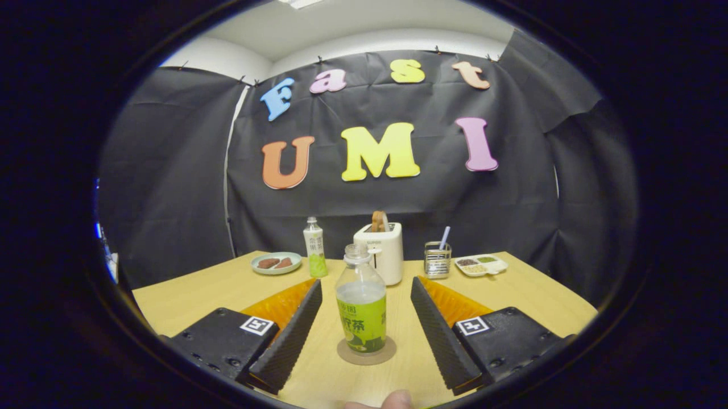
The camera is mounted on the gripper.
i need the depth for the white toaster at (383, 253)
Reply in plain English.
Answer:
The z-distance from the camera to the white toaster at (383, 253) is 446 millimetres.
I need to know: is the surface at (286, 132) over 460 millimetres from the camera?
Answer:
yes
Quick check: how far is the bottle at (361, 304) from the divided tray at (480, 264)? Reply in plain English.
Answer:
Measured point to point, the bottle at (361, 304) and the divided tray at (480, 264) are 453 millimetres apart.
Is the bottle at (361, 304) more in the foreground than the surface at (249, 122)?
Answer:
yes
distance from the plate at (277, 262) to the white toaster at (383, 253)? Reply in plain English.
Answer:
In the real scene, the plate at (277, 262) and the white toaster at (383, 253) are separated by 426 millimetres, point to point.
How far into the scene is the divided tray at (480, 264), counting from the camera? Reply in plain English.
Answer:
From where the picture was taken, the divided tray at (480, 264) is about 458 millimetres away.
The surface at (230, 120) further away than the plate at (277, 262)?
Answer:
yes
